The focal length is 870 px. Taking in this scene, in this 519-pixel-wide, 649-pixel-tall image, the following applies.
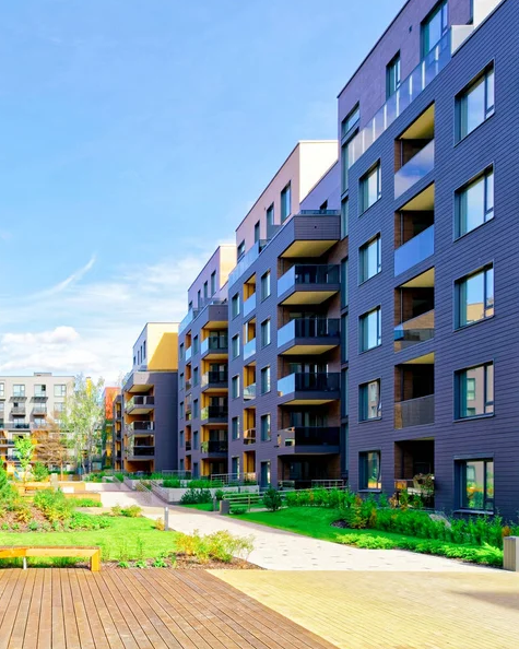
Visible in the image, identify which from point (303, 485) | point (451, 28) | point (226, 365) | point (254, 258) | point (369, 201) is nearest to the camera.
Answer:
point (451, 28)

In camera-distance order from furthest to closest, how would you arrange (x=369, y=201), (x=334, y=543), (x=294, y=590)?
(x=369, y=201), (x=334, y=543), (x=294, y=590)

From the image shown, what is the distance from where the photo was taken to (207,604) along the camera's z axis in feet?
38.4

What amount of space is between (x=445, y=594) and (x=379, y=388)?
19.8 metres

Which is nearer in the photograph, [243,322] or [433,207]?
[433,207]

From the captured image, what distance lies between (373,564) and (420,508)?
10.1 meters

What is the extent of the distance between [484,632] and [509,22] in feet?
58.0

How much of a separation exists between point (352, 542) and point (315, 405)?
2478cm

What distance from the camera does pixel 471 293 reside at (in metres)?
25.1

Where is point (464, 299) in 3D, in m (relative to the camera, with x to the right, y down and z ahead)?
(6.04, -0.72, 25.49)

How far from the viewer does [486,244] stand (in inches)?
941

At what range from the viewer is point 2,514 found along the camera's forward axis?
25607 mm

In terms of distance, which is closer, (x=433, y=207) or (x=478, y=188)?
(x=478, y=188)

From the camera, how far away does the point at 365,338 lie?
113 feet

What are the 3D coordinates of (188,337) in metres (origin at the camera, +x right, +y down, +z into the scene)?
(-6.37, 1.13, 77.62)

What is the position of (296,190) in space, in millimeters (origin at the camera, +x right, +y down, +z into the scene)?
(2047, -7375, 47712)

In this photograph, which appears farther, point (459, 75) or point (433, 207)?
point (433, 207)

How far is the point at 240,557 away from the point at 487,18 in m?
16.2

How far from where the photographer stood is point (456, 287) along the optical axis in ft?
84.9

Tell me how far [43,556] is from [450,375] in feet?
46.6

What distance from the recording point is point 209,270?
75.2 m

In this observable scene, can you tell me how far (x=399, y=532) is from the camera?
24.0 meters

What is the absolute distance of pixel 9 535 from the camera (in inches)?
883
